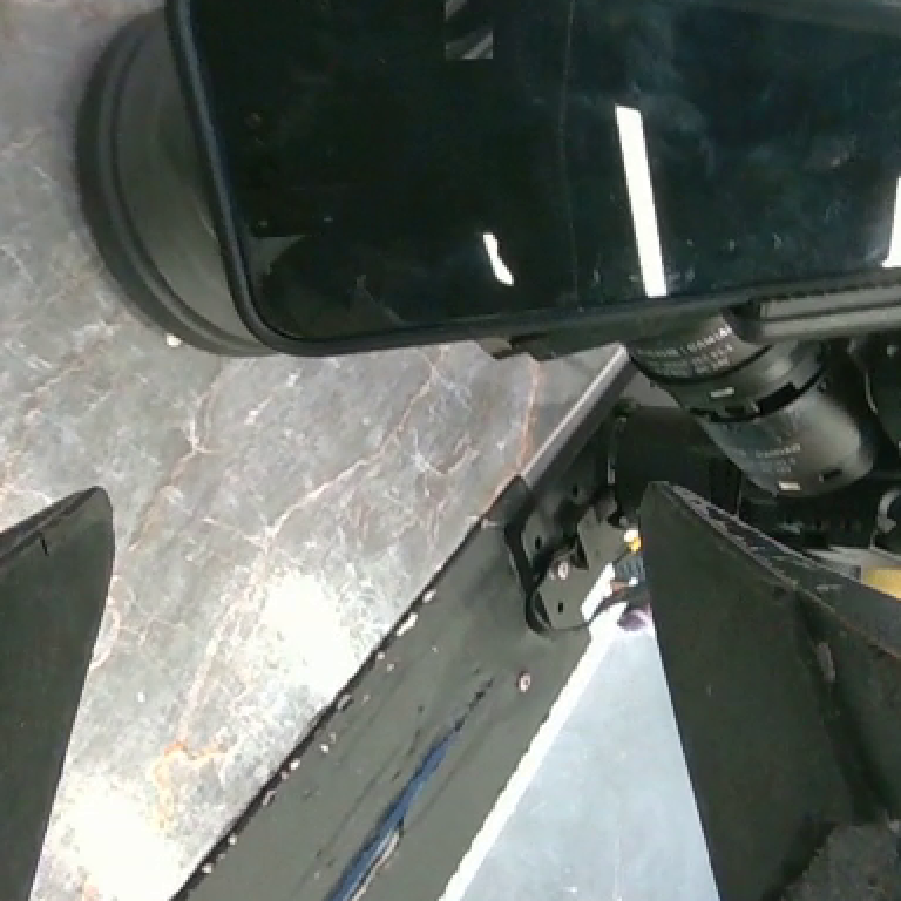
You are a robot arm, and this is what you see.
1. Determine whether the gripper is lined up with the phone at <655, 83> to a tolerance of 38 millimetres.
no
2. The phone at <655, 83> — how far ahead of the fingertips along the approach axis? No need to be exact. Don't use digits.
thirty-nine millimetres
